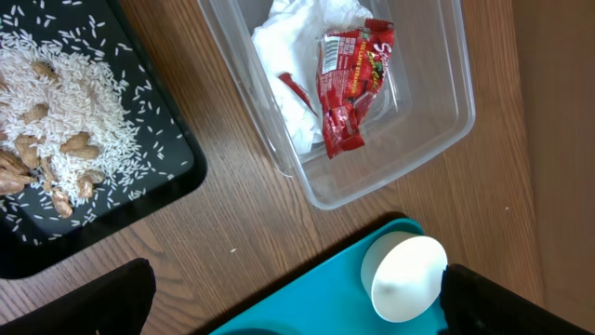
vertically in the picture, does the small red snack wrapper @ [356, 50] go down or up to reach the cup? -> down
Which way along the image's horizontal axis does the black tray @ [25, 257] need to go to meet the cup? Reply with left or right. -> right
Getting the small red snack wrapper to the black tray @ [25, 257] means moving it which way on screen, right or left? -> left
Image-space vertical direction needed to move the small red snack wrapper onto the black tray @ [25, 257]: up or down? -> down
